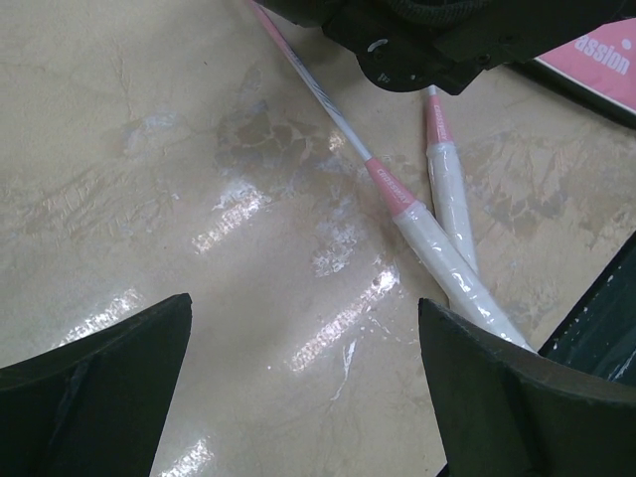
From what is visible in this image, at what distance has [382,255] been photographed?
1.019 ft

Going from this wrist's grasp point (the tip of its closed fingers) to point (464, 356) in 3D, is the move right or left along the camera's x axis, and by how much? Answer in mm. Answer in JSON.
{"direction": "right", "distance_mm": 44}

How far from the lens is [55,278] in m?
0.254

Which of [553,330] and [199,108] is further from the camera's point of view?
[553,330]

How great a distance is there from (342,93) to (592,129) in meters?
0.258

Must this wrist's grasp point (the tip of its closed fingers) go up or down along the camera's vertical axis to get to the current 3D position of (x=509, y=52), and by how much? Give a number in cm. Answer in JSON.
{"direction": "up", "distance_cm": 9.4}

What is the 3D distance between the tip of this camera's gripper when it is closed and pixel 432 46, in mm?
119

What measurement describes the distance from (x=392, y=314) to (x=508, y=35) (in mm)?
217

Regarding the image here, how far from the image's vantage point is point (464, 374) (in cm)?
10.0

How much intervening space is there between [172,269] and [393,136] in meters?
0.204

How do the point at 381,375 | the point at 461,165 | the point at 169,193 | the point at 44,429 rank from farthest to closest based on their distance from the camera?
the point at 461,165, the point at 381,375, the point at 169,193, the point at 44,429

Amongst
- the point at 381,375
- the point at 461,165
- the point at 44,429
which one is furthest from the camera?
the point at 461,165

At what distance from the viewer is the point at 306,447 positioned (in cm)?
28.0

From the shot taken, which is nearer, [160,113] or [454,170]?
[160,113]

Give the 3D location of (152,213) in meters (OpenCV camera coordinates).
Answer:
(-0.122, -0.020, 0.273)

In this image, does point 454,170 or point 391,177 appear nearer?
point 391,177

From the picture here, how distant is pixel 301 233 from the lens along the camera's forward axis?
29.7cm

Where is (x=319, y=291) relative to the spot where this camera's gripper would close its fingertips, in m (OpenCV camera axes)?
(0.004, 0.014, 0.147)

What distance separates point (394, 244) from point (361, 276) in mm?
38

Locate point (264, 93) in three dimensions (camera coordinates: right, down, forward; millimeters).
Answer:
(-47, -116, 302)

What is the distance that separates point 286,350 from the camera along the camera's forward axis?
0.285 m

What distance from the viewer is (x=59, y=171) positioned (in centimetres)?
26.1

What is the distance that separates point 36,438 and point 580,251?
0.412 m

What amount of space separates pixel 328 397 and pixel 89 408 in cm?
22.6

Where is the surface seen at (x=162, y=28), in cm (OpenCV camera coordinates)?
(-12.2, -16.1, 28.8)

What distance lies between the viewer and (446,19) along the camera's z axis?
13.8 cm

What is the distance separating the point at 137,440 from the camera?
0.347 feet
